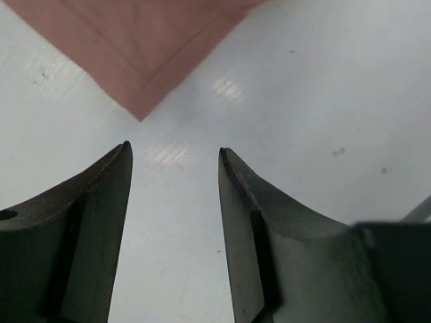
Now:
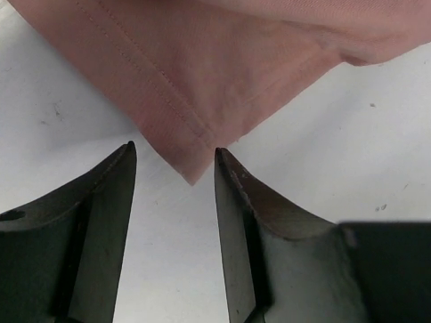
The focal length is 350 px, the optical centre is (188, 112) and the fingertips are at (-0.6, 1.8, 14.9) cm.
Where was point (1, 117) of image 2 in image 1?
[9, 80]
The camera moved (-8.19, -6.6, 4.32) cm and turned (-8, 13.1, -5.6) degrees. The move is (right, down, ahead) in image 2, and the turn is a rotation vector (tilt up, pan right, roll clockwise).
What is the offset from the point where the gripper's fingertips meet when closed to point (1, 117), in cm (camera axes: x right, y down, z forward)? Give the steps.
Match in image 1: (9, 80)
Lens distortion: small
With the camera's turn undone = (9, 80) rotated by (8, -13.1, 5.6) degrees = (-108, -6)
Parallax in y = -6 - 117 = -123 px
Pixels from centre = -6 - 112 = -118 px
Depth = (focal length * move down - pixels from centre * move ahead) / parallax = (350 * (-6.6) - (-118) * 4.32) / (-123) = (-2310 - (-509.76)) / (-123) = -1800.24 / (-123) = 14.6 cm
Right of the camera = (x - centre x) * depth / focal length = (1 - 188) * 14.6 / 350 = -7.8 cm
Down from the camera = (y - centre y) * depth / focal length = (117 - 112) * 14.6 / 350 = 0.2 cm
From the fingertips = (right, down, depth) - fingertips = (-7.8, 0.2, 14.6) - (-0.6, 1.8, 14.9) = (-7.2, -1.6, -0.3) cm
Would the fingertips close on that exact spot? no
